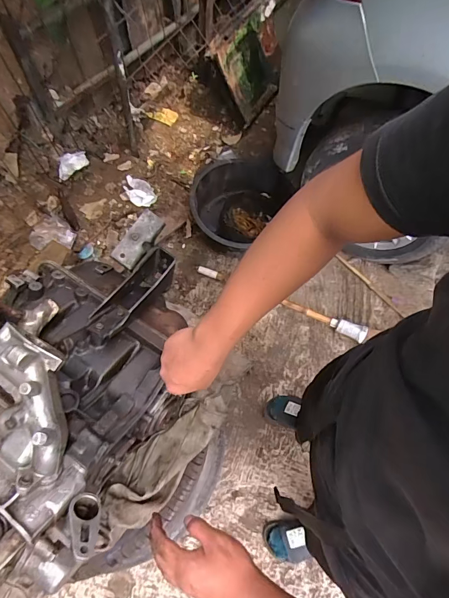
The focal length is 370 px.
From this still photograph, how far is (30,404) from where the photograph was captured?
0.46 m

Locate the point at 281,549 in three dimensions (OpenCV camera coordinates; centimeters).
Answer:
(16.5, 72.8, 107.7)

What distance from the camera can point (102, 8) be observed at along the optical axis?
3.804 feet

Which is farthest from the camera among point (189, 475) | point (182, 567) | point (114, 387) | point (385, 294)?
point (385, 294)

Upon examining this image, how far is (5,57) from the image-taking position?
1126mm

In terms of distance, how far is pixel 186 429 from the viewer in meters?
0.70

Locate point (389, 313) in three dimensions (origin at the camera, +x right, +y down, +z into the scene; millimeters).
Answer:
(638, 55, 1435)

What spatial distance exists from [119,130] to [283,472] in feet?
5.06

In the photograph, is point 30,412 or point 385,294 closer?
point 30,412

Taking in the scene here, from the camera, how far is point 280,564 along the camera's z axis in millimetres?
1071

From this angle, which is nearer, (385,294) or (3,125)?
(3,125)

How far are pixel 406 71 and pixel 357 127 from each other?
223 mm

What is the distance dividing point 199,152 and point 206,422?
1406mm

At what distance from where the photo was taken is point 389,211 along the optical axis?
291 millimetres

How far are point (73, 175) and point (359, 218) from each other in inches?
57.87

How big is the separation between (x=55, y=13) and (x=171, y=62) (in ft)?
2.09

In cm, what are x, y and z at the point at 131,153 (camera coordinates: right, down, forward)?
(-41.7, -65.0, 165.7)

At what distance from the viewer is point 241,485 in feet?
3.87

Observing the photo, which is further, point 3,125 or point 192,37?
point 192,37

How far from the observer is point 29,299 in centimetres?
65.2

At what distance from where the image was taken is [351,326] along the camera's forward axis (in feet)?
4.45

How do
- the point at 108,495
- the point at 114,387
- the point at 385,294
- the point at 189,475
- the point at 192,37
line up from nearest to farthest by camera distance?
1. the point at 114,387
2. the point at 108,495
3. the point at 189,475
4. the point at 385,294
5. the point at 192,37

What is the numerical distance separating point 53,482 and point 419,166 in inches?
20.41
